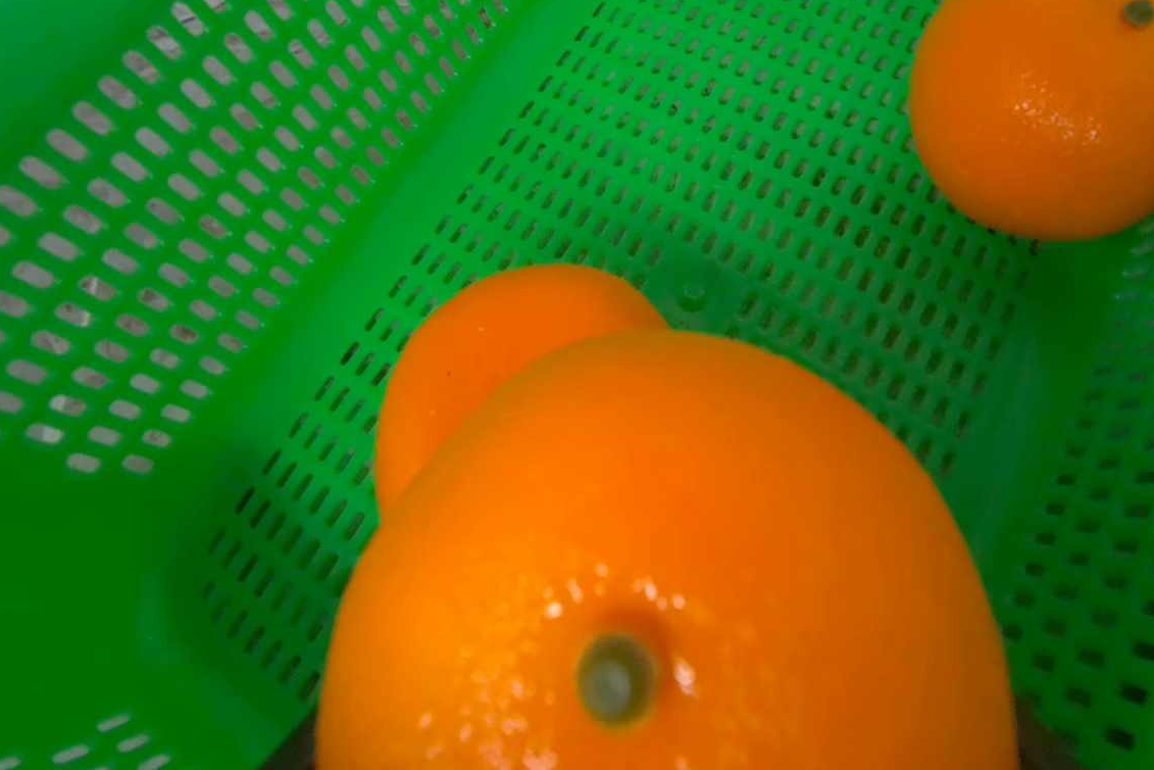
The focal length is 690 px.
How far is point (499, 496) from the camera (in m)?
0.064
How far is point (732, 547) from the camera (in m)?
0.061
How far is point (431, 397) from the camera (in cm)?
13.6
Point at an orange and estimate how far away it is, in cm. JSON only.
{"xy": [665, 685], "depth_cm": 5.7}
